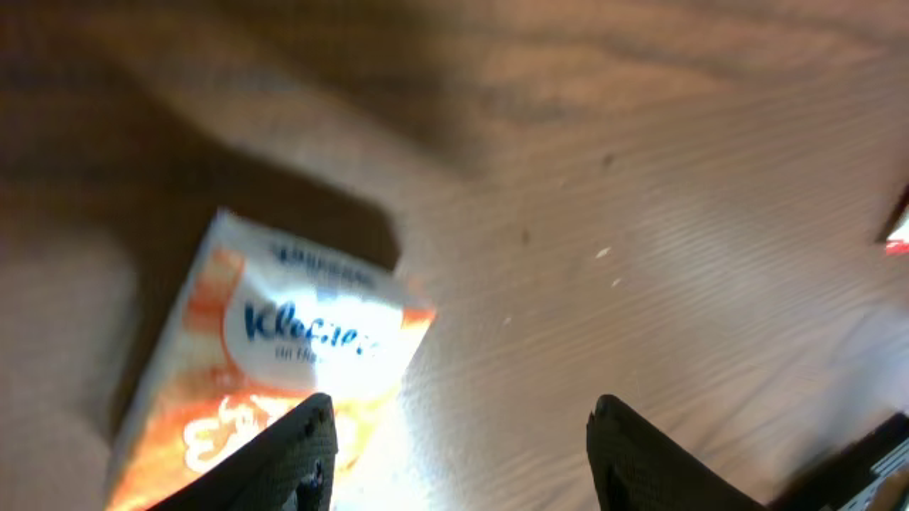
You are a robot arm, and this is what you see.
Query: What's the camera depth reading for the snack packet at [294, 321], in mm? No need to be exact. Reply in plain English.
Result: 101 mm, roughly.
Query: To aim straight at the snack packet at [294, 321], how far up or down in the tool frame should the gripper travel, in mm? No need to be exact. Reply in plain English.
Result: Just 15 mm up.
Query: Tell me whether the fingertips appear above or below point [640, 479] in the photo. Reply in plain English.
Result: In the photo, the fingertips are above point [640, 479].
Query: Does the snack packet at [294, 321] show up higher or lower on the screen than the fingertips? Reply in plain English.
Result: The snack packet at [294, 321] is higher in the picture.
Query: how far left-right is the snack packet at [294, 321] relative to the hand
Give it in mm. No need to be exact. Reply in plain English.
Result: Should be 35 mm to the left.
